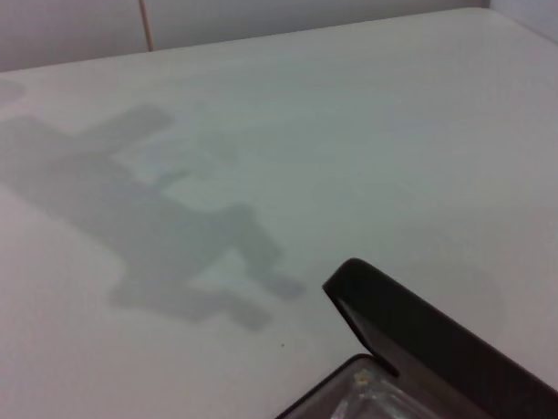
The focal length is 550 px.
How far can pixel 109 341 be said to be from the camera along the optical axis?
0.264m

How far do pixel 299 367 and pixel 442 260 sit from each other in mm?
101

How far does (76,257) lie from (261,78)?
0.252m

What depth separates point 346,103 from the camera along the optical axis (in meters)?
0.448

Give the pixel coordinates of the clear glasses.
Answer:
(372, 403)

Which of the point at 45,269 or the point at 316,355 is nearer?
the point at 316,355

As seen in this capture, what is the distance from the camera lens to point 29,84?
507mm

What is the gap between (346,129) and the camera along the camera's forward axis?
16.34 inches

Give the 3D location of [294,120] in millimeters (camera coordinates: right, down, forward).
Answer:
(12, -69, 430)

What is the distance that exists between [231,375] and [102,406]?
0.055 metres

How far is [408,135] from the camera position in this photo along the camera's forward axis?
1.323 feet

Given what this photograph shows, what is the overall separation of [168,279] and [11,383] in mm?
86

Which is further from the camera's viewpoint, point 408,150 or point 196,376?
point 408,150

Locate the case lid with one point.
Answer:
[423, 345]

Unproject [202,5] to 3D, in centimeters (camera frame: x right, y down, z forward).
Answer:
(-7.6, -20.4, 55.5)

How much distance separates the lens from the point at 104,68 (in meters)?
0.527

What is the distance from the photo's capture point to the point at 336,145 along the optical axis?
396mm

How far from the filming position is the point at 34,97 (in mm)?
486

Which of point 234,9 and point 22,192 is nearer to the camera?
point 22,192
